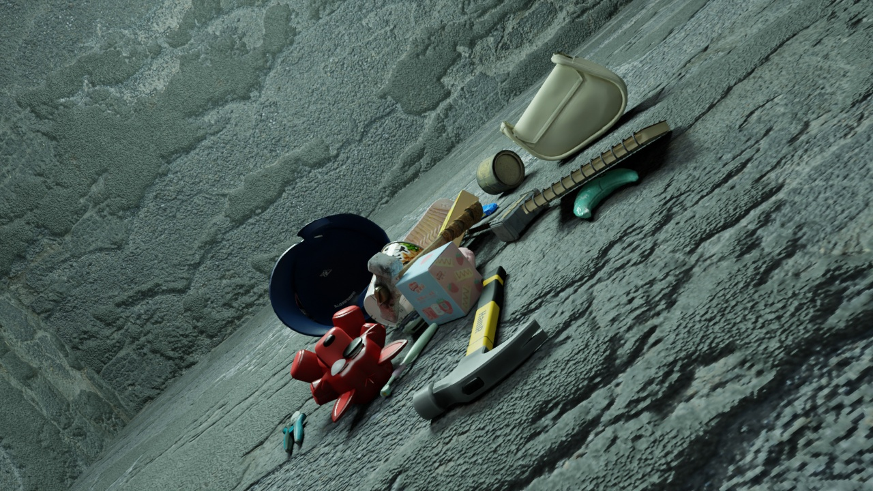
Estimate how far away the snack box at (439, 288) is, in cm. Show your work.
Edge pixels: (407, 299), (465, 248)
True span across the line of sight: about 12.2 cm
Span in the image = sqrt((465 - 407)^2 + (299 - 248)^2) = 77 px
Focal length: about 630 px
Distance from the camera = focal length * true span / span in the image = 630 * 12.2 / 77 = 99.8 cm
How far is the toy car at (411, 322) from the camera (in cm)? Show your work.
Edge pixels: (397, 329), (417, 312)
True span across the line of sight: about 4.4 cm
Span in the image = sqrt((417 - 397)^2 + (329 - 312)^2) = 26 px
Distance from the camera = focal length * true span / span in the image = 630 * 4.4 / 26 = 106.6 cm
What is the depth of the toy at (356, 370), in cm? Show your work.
Edge pixels: (407, 340), (331, 418)
True span across the line of sight: about 17.0 cm
Span in the image = sqrt((407 - 331)^2 + (418 - 340)^2) = 109 px
Distance from the camera = focal length * true span / span in the image = 630 * 17.0 / 109 = 98.3 cm
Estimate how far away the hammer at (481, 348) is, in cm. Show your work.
Edge pixels: (430, 420), (532, 319)
True span across the line of sight: about 19.0 cm
Span in the image = sqrt((532 - 430)^2 + (420 - 319)^2) = 144 px
Distance from the camera = focal length * true span / span in the image = 630 * 19.0 / 144 = 83.1 cm
